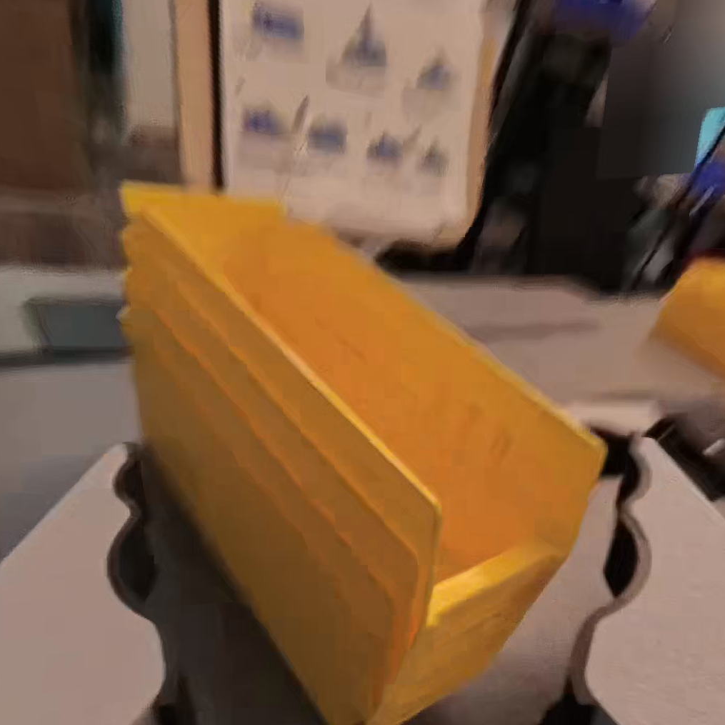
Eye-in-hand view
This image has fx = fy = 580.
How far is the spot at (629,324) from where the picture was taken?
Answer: 105.5 centimetres
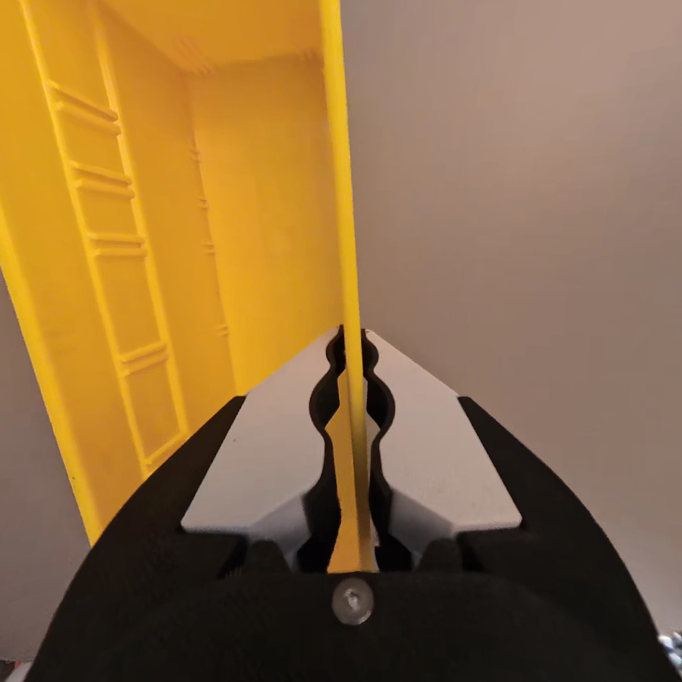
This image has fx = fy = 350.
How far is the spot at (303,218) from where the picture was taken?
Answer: 18.5 centimetres
